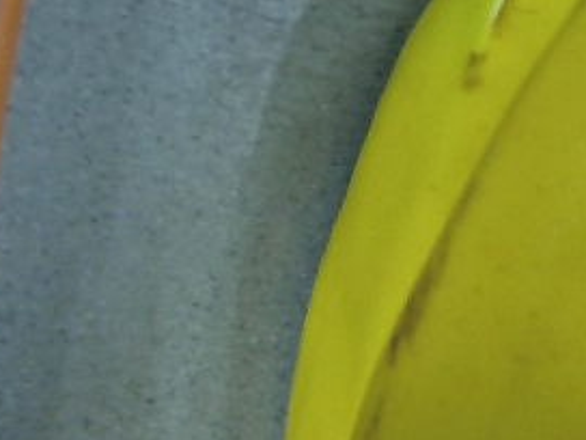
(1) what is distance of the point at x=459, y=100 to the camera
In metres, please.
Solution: 0.149 m.
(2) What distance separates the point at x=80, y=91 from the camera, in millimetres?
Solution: 164 mm.
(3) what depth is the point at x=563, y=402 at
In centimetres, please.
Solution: 11.3 cm.
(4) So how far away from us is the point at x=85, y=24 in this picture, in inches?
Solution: 6.4 in.
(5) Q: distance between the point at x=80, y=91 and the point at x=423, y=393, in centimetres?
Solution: 7.9 cm.
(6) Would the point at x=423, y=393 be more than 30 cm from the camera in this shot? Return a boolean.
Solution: False
